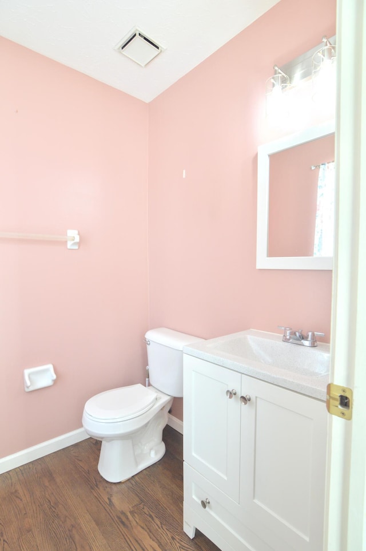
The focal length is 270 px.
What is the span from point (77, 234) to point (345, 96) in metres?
1.74

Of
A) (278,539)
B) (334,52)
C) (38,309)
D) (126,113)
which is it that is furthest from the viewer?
(126,113)

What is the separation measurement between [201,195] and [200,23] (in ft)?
2.93

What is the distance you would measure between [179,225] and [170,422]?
148cm

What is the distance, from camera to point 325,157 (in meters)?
1.22

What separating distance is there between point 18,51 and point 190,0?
3.41 ft

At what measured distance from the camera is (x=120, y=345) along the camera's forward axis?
7.00 ft

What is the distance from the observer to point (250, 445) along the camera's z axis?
3.21 feet

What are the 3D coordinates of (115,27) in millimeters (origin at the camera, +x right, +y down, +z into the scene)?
(-374, -1366, 1515)

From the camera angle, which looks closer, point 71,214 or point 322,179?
point 322,179

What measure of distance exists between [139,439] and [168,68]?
7.95ft

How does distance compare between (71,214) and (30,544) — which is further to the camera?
(71,214)

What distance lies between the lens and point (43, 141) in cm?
174

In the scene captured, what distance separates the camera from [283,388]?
2.92 feet

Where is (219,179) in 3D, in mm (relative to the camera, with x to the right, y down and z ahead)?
(224, -583, 1665)

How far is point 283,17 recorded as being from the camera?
1.33 metres

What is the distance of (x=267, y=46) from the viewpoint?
1404 mm

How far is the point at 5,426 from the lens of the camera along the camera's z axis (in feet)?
5.36

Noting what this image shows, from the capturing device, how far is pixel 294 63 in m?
1.29

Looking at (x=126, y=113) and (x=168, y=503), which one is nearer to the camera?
(x=168, y=503)

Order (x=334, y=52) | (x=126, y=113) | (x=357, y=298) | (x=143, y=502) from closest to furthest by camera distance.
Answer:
(x=357, y=298) → (x=334, y=52) → (x=143, y=502) → (x=126, y=113)

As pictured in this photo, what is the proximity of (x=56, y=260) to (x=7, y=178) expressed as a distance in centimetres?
55

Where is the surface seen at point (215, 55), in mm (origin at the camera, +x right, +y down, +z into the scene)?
(200, -1341, 1672)
